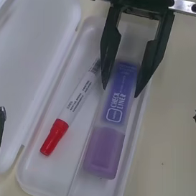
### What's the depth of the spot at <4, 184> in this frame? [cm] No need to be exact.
The camera is 23 centimeters from the spot at <4, 184>.

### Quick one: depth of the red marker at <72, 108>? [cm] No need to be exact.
Roughly 25 centimeters.

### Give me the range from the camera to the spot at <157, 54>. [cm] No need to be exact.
24 centimeters or so.

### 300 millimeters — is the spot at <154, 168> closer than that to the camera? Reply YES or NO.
YES

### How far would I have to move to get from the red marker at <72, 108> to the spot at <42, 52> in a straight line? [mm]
I get 60 millimeters.

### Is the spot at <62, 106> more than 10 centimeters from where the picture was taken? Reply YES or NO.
YES

